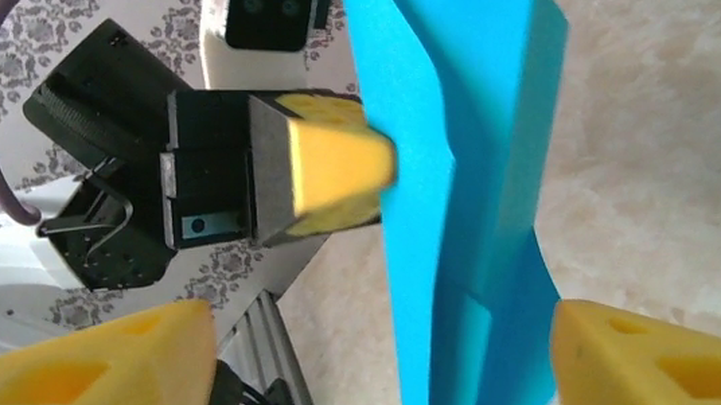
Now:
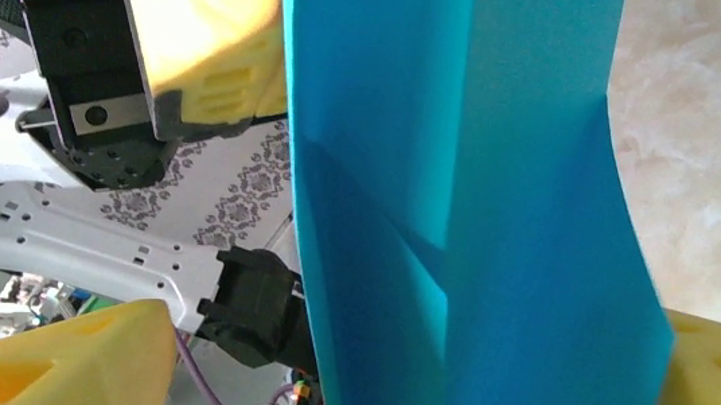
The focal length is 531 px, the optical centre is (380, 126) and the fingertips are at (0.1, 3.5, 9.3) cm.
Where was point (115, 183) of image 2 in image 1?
[115, 283]
